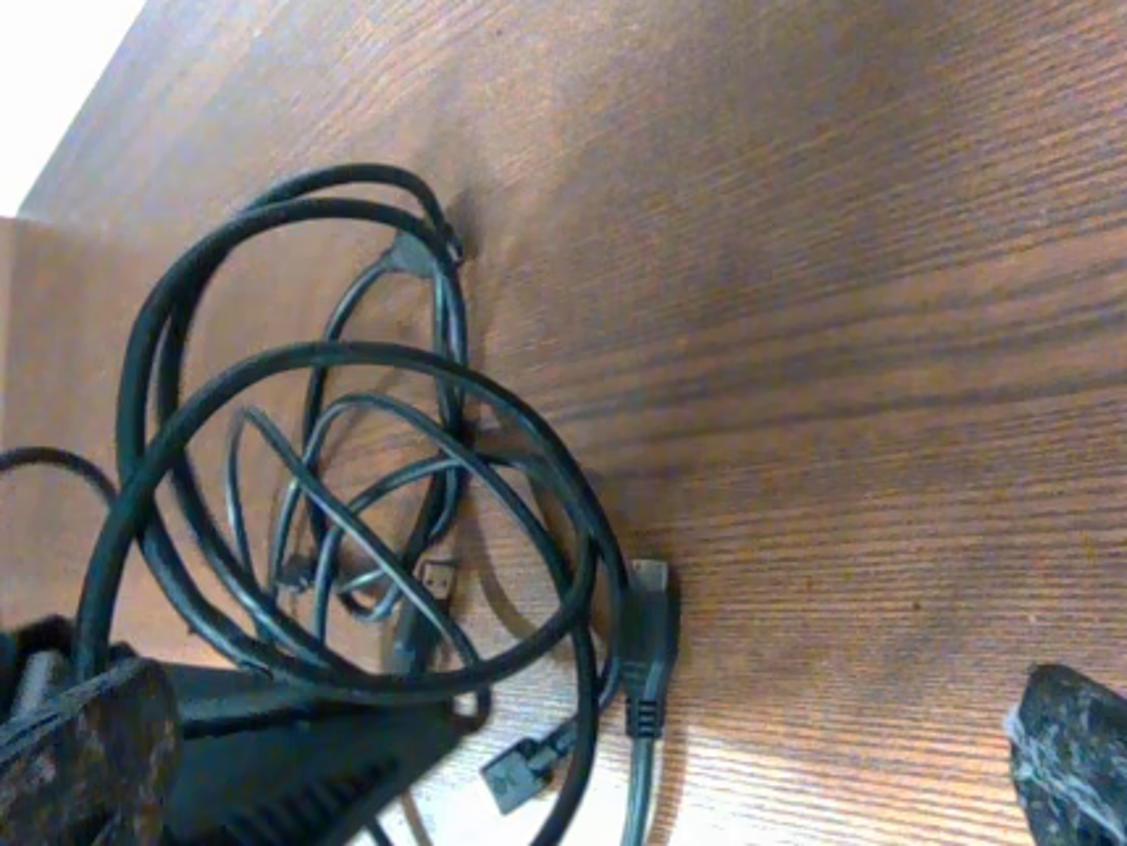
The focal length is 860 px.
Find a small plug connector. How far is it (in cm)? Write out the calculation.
Pixel: (647, 652)
Edge pixels: (642, 737), (652, 561)
Apparent span = sqrt((652 - 642)^2 + (737 - 561)^2) = 176 px
Real span: about 4.4 cm
Depth = focal length * real span / apparent span = 860 * 4.4 / 176 = 21.5 cm
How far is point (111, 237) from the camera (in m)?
0.652
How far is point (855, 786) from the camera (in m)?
0.183
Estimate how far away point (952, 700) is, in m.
0.169
